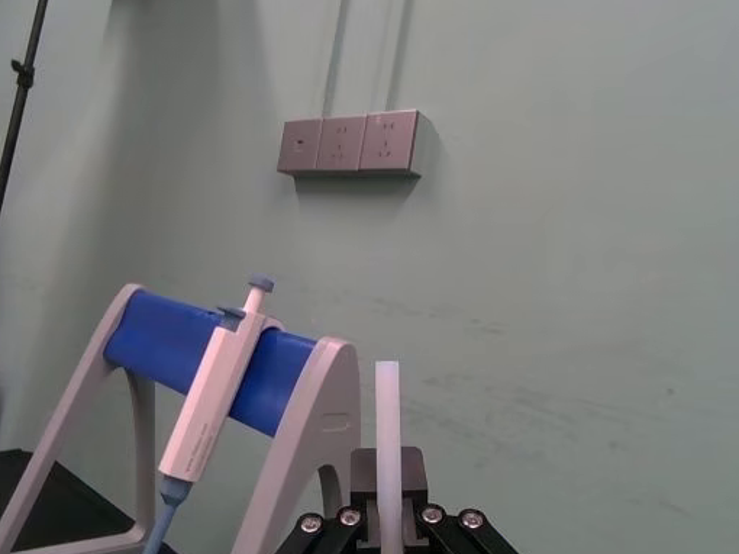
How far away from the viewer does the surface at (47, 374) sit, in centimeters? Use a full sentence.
The estimated depth of the surface at (47, 374) from the camera is 139.7 centimeters.
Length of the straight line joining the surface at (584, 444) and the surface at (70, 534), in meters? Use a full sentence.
A string stretched from the surface at (584, 444) to the surface at (70, 534) would measure 0.567 meters.
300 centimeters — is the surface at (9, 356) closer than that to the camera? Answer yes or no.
yes
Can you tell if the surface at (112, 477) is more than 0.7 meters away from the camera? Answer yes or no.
yes
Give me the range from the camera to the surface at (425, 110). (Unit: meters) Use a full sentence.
The range from the camera to the surface at (425, 110) is 0.831 meters.
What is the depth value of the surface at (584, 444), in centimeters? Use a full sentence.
The surface at (584, 444) sits 64.6 centimeters from the camera.
